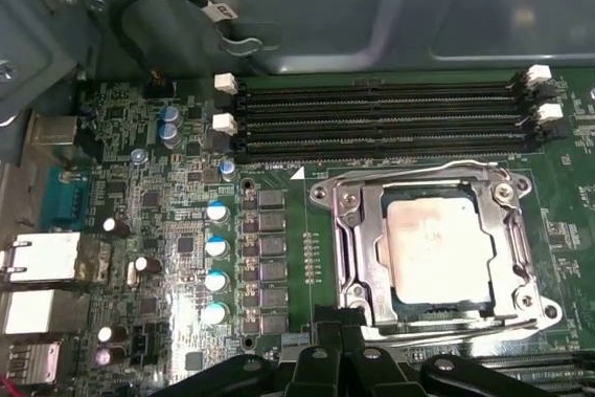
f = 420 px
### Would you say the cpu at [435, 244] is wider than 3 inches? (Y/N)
N

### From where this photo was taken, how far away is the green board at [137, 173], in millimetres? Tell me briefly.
The depth of the green board at [137, 173] is 191 millimetres.

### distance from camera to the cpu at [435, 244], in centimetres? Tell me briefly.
Relative to the camera, the cpu at [435, 244] sits at a depth of 17.6 centimetres.

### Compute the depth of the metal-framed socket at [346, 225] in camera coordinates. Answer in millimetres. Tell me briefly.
The estimated depth of the metal-framed socket at [346, 225] from the camera is 181 millimetres.

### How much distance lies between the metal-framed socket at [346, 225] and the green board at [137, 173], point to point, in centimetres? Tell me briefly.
Between the metal-framed socket at [346, 225] and the green board at [137, 173], the distance is 9.9 centimetres.

